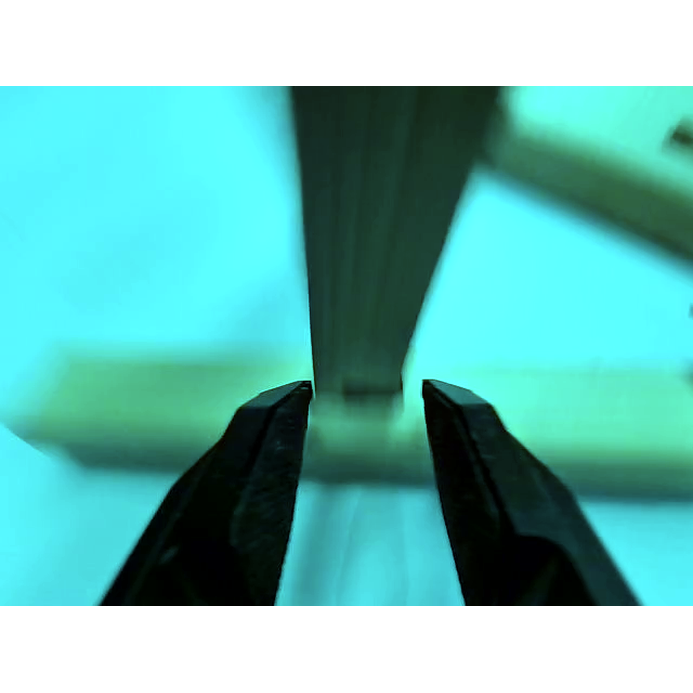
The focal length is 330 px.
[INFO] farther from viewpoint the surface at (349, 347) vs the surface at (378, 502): surface at (378, 502)
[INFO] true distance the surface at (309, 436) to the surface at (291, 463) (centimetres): 2.4
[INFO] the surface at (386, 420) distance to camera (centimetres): 10.2
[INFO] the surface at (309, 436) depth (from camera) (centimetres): 10.3
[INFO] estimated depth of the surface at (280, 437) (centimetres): 7.2
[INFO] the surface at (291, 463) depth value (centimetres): 7.9
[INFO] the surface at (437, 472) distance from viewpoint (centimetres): 8.0
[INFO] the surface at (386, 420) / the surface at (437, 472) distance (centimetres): 2.6
